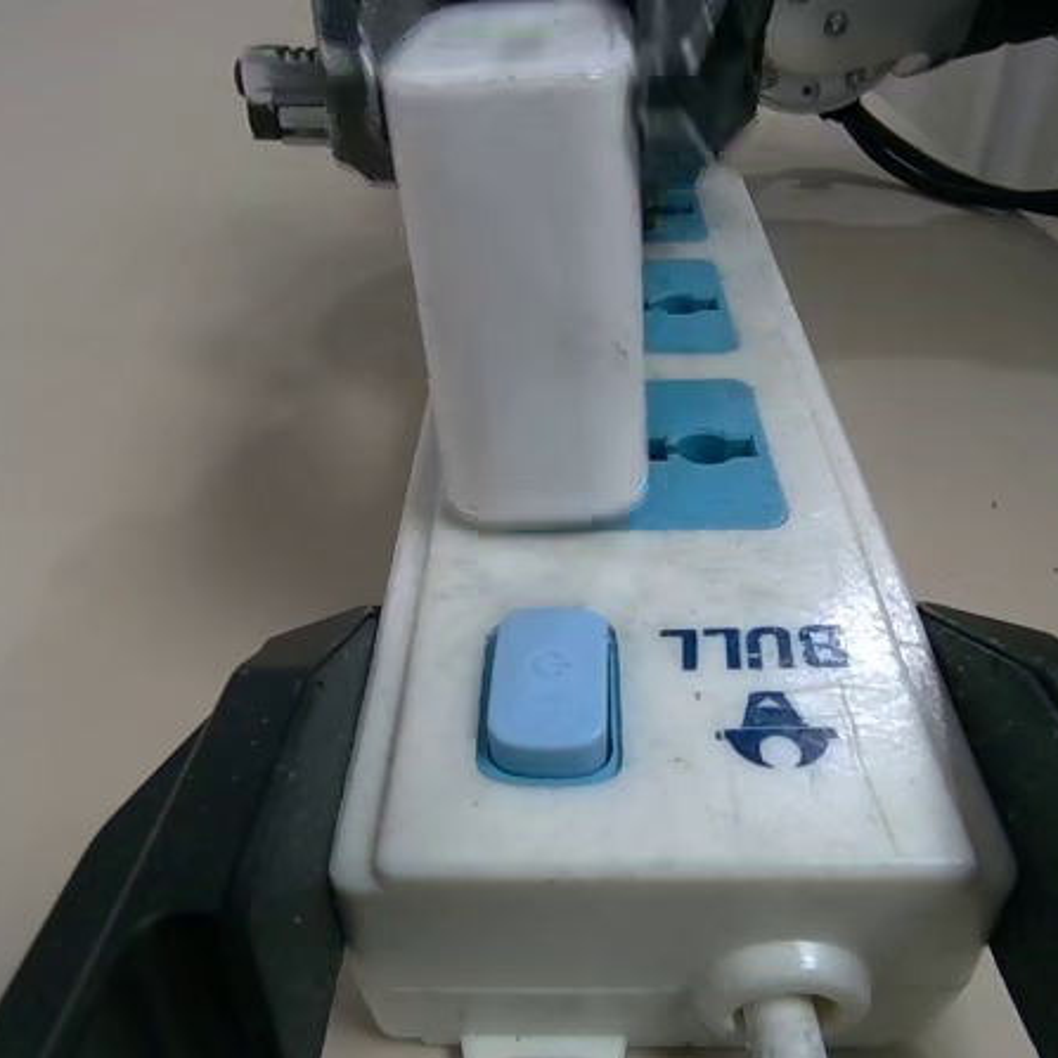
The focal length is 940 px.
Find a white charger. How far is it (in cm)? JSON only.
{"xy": [514, 285], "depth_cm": 8.4}
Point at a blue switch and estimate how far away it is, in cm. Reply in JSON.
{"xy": [545, 694], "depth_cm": 8.5}
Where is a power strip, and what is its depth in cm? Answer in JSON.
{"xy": [666, 708], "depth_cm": 8.7}
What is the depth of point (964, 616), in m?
0.097
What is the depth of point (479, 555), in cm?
10.3
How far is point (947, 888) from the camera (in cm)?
7.4
